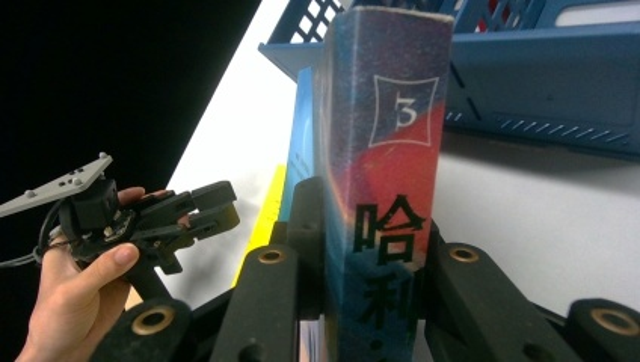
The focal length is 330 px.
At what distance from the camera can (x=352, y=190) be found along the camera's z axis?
0.07 metres

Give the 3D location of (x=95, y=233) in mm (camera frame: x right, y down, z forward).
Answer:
(-191, 43, 278)

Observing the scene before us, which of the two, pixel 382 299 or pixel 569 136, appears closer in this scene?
pixel 382 299

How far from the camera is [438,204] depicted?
22.7 centimetres

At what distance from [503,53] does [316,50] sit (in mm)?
121

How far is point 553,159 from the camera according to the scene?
7.59 inches

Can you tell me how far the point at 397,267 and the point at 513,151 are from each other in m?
0.18

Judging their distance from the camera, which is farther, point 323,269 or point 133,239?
point 133,239

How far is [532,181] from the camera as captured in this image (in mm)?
195

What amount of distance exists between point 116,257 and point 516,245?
0.28 m

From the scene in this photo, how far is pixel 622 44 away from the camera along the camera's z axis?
0.11 meters

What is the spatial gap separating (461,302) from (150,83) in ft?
4.06

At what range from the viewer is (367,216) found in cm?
6.6

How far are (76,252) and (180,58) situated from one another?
1.04 metres

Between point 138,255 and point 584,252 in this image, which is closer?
point 584,252

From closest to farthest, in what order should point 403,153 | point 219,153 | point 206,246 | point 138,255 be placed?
point 403,153, point 138,255, point 206,246, point 219,153

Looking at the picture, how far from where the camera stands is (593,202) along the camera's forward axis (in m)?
0.17

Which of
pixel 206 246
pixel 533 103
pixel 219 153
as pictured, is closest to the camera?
pixel 533 103

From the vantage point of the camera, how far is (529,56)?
0.14 metres

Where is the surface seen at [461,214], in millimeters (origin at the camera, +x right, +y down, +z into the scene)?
(93, 21, 215)

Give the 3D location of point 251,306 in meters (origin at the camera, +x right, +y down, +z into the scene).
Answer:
(-0.012, 0.022, 0.058)

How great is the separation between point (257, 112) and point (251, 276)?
0.37 metres

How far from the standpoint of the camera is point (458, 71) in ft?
0.56
